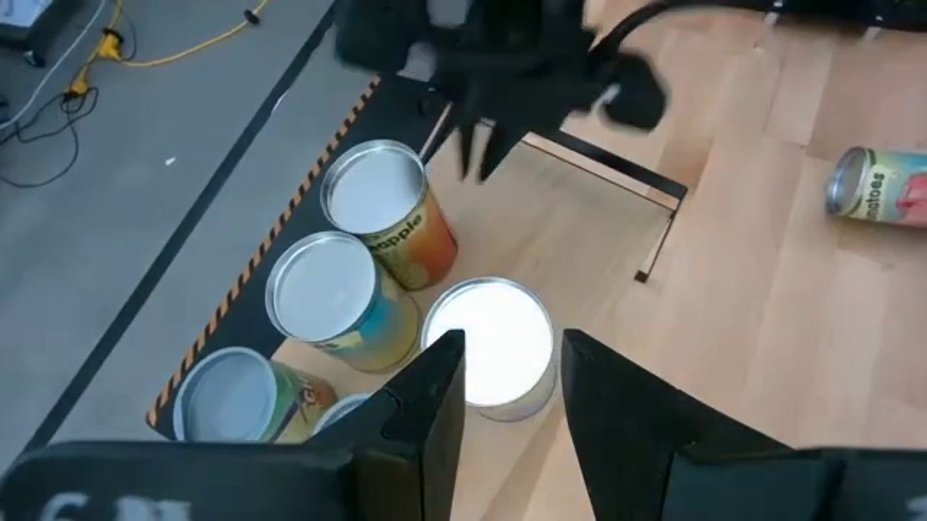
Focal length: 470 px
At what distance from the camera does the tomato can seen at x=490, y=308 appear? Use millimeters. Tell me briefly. About 247 mm.
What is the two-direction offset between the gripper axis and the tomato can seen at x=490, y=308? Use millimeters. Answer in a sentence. Go 1 mm right and 50 mm down.
